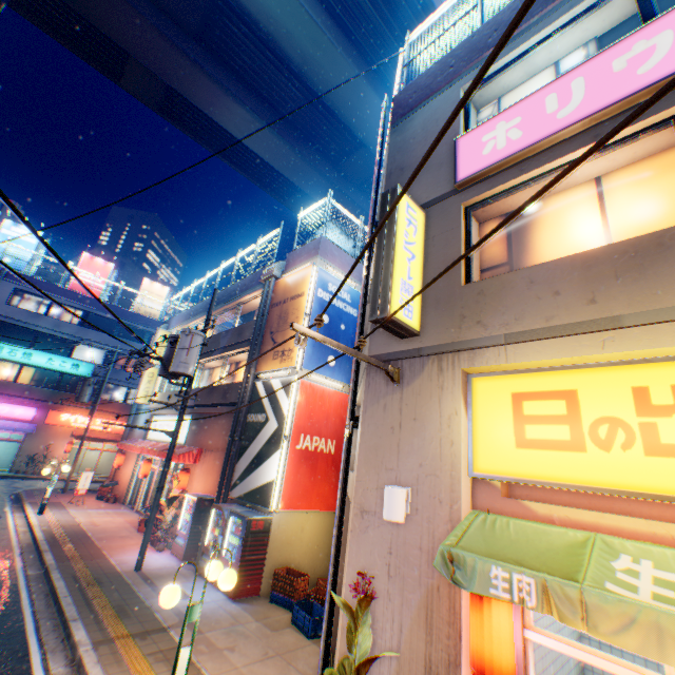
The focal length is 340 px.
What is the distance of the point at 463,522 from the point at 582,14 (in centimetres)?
812

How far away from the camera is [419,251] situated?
6.06m

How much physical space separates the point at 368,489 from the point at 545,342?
3.33 m

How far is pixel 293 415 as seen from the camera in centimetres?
1172

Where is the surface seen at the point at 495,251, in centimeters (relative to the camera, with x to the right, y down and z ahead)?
(273, -149, 584)

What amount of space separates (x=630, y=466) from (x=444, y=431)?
197 cm

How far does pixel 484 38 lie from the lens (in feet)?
22.7

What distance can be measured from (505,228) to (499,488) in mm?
4207

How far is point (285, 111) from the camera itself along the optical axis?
2312 centimetres

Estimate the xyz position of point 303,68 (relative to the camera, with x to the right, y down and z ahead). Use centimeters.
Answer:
(-192, -1511, 1892)

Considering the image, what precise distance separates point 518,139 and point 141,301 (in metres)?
38.3

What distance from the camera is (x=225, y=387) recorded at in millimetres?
15875

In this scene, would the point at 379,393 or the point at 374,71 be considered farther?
the point at 374,71

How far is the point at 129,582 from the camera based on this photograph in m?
9.57

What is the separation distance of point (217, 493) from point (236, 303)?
32.1ft

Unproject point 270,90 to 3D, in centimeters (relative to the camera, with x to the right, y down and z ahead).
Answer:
(-434, -1602, 2186)

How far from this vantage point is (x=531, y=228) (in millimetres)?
5516

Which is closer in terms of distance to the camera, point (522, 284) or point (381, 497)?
point (522, 284)

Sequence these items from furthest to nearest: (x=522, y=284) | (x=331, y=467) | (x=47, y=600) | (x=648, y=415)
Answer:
(x=331, y=467)
(x=47, y=600)
(x=522, y=284)
(x=648, y=415)

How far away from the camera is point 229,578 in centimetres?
512

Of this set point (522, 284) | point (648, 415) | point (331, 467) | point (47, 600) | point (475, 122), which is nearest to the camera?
point (648, 415)

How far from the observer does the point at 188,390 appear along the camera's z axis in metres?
12.5

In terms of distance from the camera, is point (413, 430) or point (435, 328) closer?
point (413, 430)
